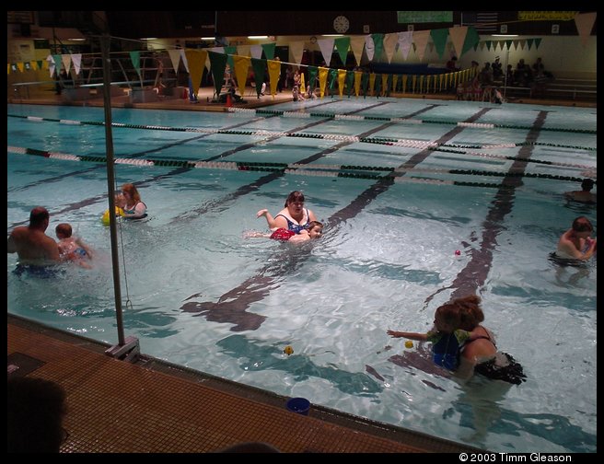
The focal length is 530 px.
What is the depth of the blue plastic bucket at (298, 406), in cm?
305.5
